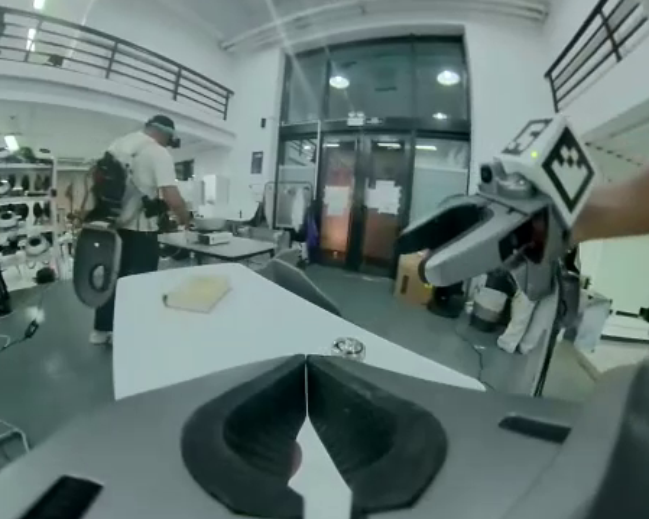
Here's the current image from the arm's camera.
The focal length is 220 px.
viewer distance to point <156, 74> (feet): 7
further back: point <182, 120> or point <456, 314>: point <182, 120>
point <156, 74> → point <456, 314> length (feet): 18
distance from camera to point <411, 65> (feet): 9
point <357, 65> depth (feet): 10
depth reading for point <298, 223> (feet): 12
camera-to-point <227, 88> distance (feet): 11
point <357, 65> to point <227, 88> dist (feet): 9
